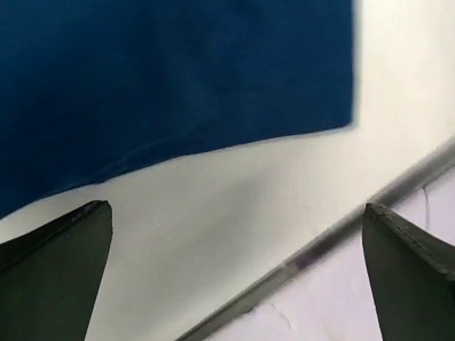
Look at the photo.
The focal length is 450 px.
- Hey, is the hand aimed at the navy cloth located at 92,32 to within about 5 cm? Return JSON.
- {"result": false}
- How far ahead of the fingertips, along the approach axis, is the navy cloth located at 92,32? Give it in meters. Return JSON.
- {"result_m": 0.07}
